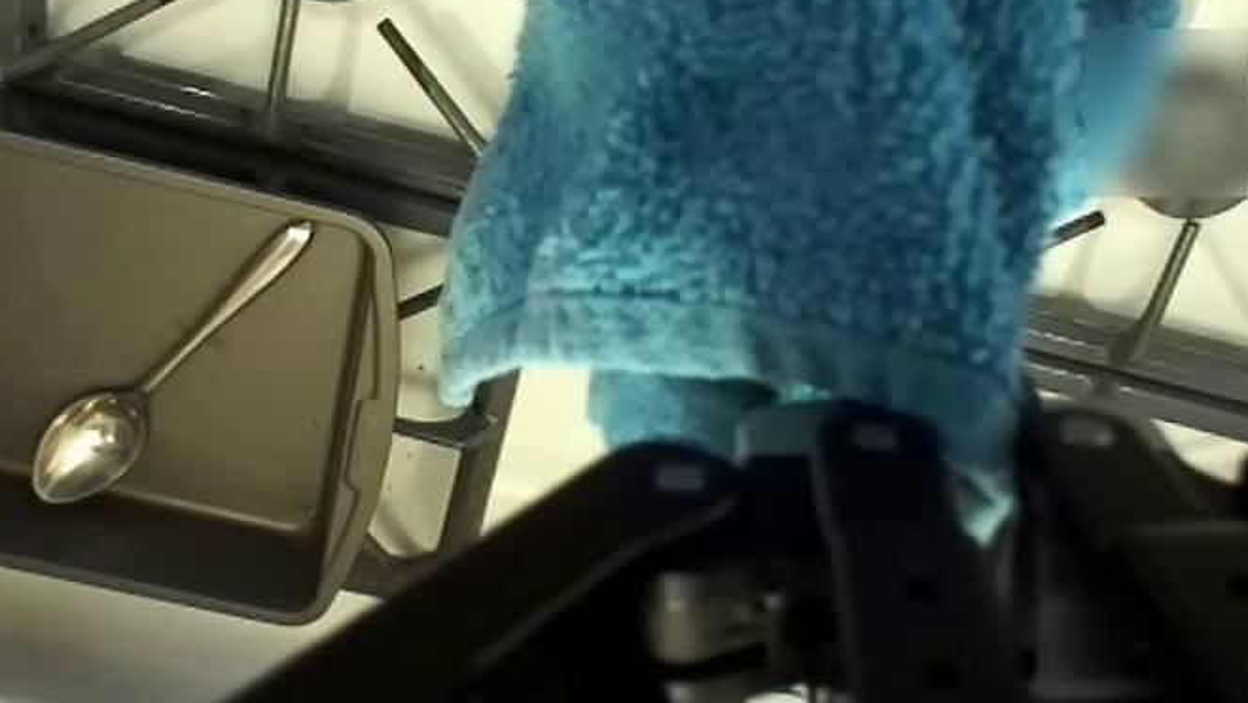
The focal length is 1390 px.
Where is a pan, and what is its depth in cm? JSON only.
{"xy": [243, 438], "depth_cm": 67.3}
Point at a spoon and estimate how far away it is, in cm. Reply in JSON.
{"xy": [95, 442], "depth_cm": 65.8}
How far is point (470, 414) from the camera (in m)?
0.692
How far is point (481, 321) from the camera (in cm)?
15.3
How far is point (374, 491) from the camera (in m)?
0.624
